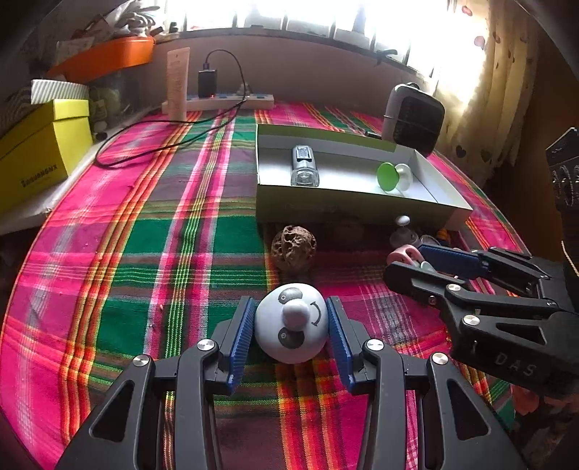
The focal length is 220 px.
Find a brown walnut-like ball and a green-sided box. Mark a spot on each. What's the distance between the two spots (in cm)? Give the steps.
Brown walnut-like ball: pixel (293, 250), depth ≈ 13.1 cm
Green-sided box: pixel (362, 206), depth ≈ 16.9 cm
Difference across the image ≈ 6.5 cm
Depth difference = 16.9 − 13.1 = 3.8 cm
Distance = √(difference across the image² + depth difference²) = √(6.5² + 3.8²) = 7.5 cm
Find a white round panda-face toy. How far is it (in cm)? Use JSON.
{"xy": [291, 327], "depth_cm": 10.1}
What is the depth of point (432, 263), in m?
0.14
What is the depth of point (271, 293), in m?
0.12
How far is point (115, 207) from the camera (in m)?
0.17
